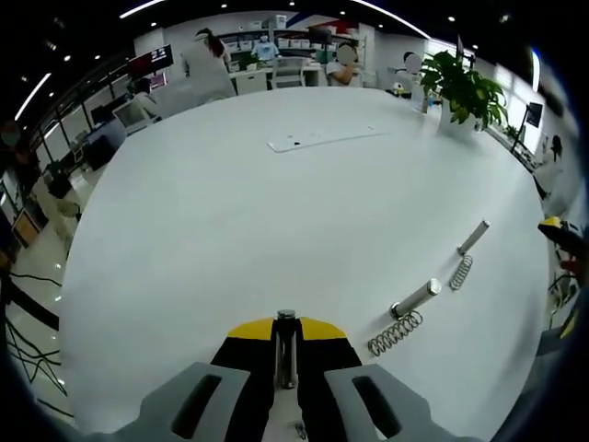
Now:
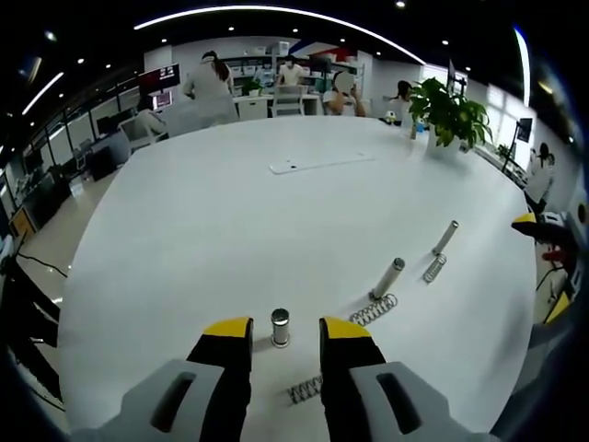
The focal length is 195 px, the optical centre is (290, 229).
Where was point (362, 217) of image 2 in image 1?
[381, 207]
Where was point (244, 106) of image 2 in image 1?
[242, 81]
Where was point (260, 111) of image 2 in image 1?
[259, 85]
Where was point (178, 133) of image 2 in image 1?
[173, 112]
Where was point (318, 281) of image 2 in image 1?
[333, 294]
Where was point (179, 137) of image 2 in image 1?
[176, 116]
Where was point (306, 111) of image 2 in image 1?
[307, 83]
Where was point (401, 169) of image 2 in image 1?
[417, 147]
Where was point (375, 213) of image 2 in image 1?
[395, 200]
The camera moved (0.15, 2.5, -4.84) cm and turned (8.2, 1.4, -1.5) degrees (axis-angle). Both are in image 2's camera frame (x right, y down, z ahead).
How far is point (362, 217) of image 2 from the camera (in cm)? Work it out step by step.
Match in image 1: (381, 207)
Lens distortion: too large to triangulate
Depth by eye ≈ 27.8 cm
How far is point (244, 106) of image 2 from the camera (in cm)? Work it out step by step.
Match in image 1: (242, 81)
Lens distortion: too large to triangulate
Depth by eye ≈ 226.4 cm
